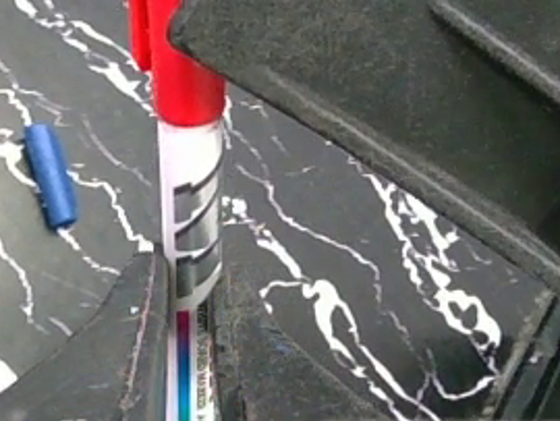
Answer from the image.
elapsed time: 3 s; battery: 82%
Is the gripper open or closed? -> The gripper is closed around a marker with a red cap.
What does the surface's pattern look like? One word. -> Marble
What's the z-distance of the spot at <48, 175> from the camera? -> It's roughly 31.5 centimeters from the lens.
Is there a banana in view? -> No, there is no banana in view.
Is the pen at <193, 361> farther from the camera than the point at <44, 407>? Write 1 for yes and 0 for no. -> 1
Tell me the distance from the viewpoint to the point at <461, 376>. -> The point at <461, 376> sits about 41.5 centimeters away.
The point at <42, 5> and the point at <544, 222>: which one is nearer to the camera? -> The point at <544, 222> is nearer.
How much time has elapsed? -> 3 seconds
